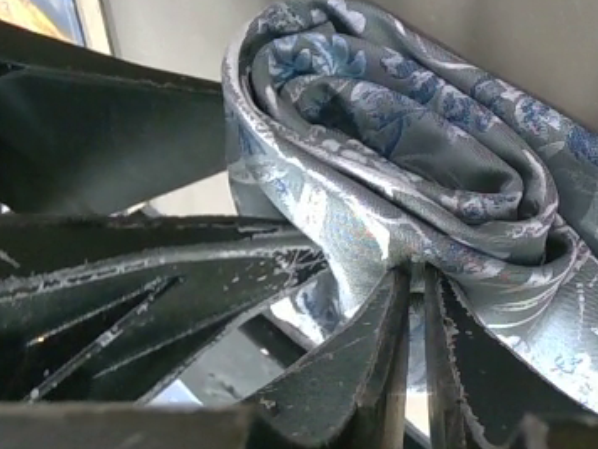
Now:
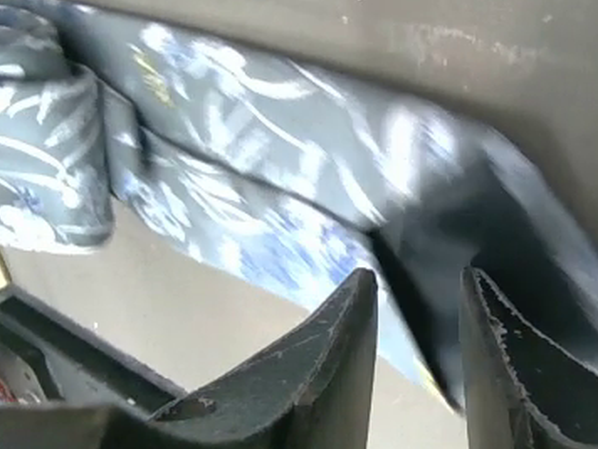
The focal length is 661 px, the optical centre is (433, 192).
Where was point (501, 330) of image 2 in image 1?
on the gripper
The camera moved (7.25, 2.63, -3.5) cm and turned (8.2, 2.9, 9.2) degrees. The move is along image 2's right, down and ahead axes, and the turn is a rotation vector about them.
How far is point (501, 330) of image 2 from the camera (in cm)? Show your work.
Same point in image 1: it moves with the camera, so can't triangulate
Estimated depth ≈ 10.5 cm
